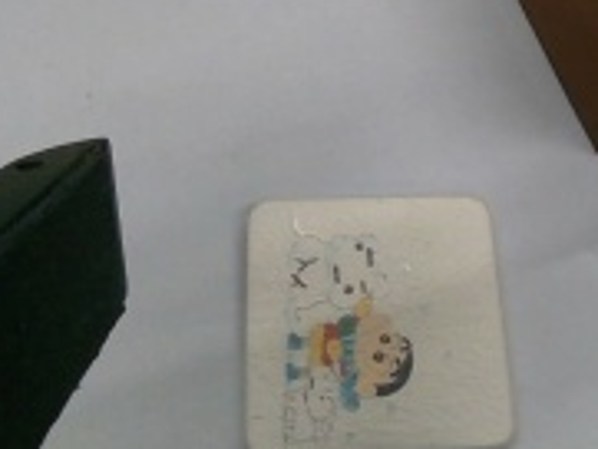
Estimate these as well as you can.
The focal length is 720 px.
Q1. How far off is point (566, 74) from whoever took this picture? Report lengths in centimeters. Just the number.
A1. 17.8

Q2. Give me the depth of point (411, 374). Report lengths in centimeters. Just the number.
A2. 16.0

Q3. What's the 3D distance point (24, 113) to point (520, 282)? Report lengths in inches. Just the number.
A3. 5.1

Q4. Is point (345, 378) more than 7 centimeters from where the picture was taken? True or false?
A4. True.

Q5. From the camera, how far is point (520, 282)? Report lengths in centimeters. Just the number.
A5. 16.9

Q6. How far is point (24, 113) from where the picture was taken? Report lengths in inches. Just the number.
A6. 7.4

